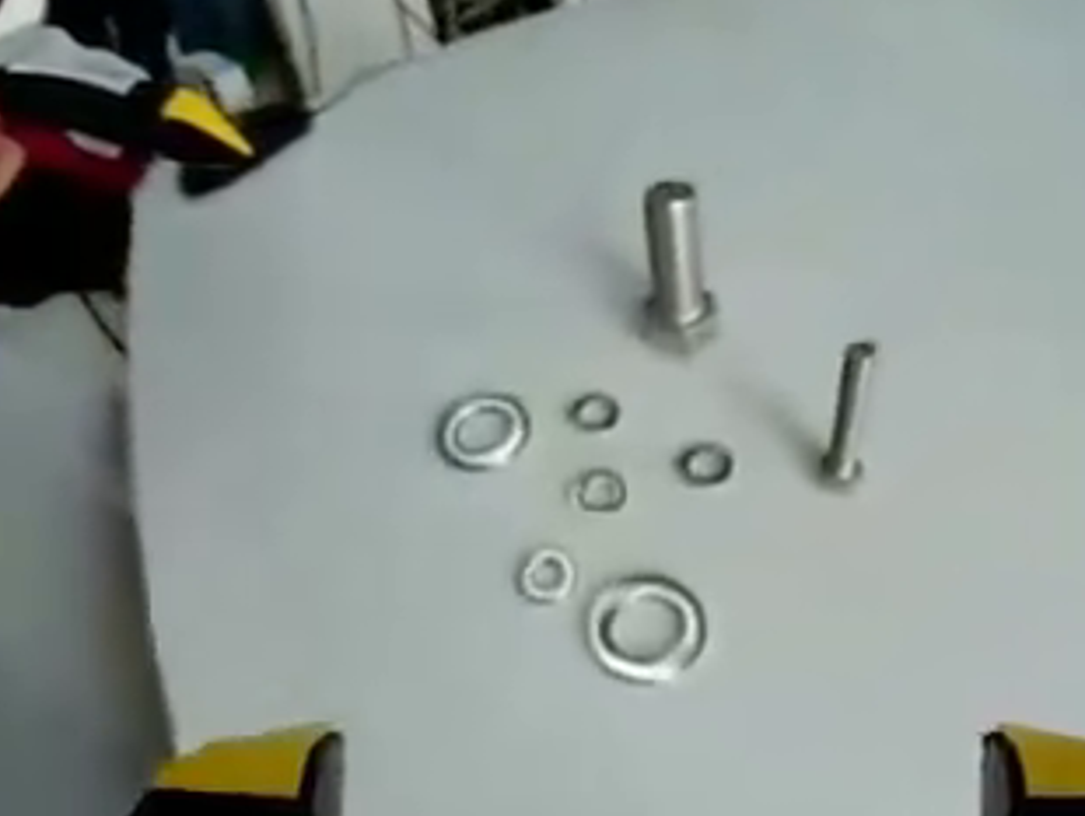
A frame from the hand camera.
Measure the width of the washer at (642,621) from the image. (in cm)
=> 3.6 cm
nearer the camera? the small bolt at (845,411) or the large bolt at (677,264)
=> the small bolt
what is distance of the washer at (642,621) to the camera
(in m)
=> 0.217 m
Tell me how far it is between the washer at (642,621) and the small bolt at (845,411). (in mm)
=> 87 mm
